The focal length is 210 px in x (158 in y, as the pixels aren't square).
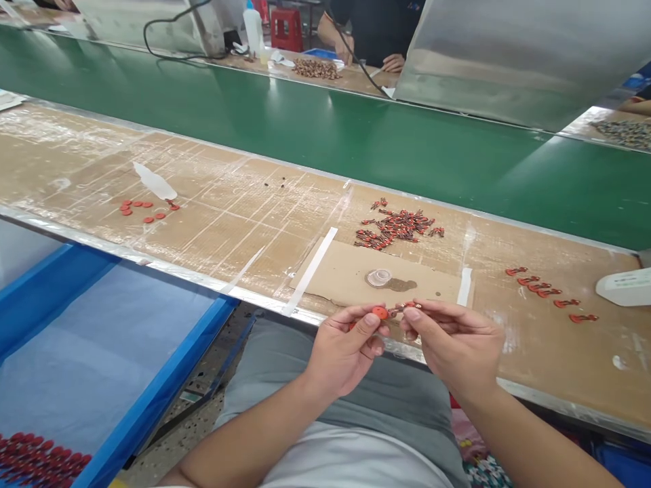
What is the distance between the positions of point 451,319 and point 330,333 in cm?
13.3

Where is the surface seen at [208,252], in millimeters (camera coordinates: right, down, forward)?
(-219, 21, 393)

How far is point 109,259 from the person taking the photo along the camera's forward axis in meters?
0.606

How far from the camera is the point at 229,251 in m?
0.396

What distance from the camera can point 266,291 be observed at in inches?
13.99

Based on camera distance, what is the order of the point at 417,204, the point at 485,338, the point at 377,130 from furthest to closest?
the point at 377,130 → the point at 417,204 → the point at 485,338

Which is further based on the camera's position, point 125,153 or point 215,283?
point 125,153

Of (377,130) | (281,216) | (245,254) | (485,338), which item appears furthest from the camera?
(377,130)

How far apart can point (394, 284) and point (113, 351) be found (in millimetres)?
682

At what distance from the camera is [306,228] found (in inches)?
17.18

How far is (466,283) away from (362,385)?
309 mm

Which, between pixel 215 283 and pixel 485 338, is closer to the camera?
pixel 485 338

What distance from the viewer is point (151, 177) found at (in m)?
0.405

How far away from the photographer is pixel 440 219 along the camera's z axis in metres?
0.479

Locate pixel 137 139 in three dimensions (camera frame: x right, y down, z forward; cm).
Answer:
(-50.1, -36.8, 56.8)

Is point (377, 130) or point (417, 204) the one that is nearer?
point (417, 204)

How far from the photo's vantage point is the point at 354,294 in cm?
35.1

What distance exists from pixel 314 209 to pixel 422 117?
70.2 centimetres

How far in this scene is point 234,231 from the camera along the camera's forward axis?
0.421 m

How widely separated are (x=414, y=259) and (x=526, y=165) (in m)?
0.658

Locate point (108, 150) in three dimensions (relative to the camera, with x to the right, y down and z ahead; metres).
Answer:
(-0.548, -0.313, 0.537)

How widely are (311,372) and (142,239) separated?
0.429 m

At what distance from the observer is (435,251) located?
430 millimetres
